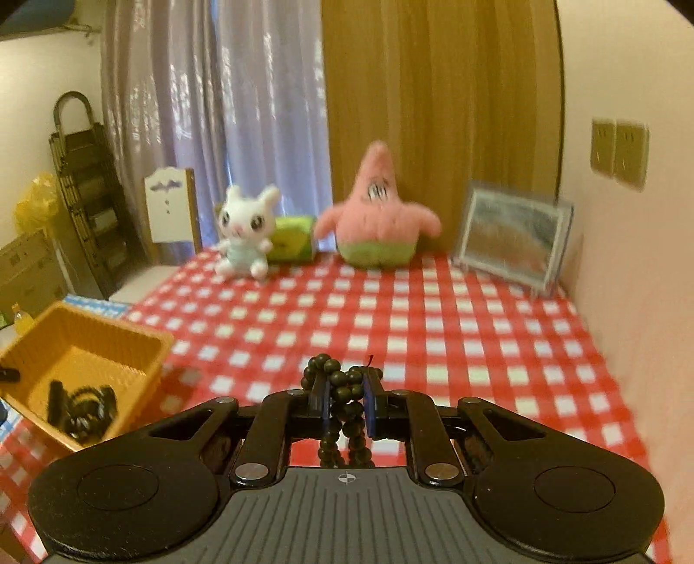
By what amount is the spot at pixel (273, 64) deeper than the spot at pixel (465, 155) in centimeters? Use a full sentence.
Answer: The range offset of the spot at pixel (273, 64) beyond the spot at pixel (465, 155) is 65.4 centimeters.
please estimate depth for the spot at pixel (387, 166)
In centimeters, please. Use a full sentence.
Answer: The depth of the spot at pixel (387, 166) is 58.9 centimeters.
How far do you reckon the spot at pixel (544, 203) is from the spot at pixel (259, 136) in centimeters? Use a full sentence.
Answer: The spot at pixel (544, 203) and the spot at pixel (259, 136) are 143.2 centimeters apart.
Is it the spot at pixel (339, 273) or the spot at pixel (181, 81) that's closer to the camera? Use a full sentence.
Answer: The spot at pixel (339, 273) and the spot at pixel (181, 81) differ in depth, and the closer of them is the spot at pixel (339, 273).
Range to the spot at pixel (544, 203) in centimeters? Use a full sentence.
Answer: The depth of the spot at pixel (544, 203) is 47.8 centimeters.
Please estimate how far the spot at pixel (273, 64) lies from the spot at pixel (181, 81). In centimeters, please. Use a full sentence.
Answer: A string stretched from the spot at pixel (273, 64) to the spot at pixel (181, 81) would measure 59.0 centimeters.
What's the camera's distance to the spot at pixel (259, 136) in centimeters? Use a full sentence.
Answer: From where the picture was taken, the spot at pixel (259, 136) is about 146.9 centimeters away.
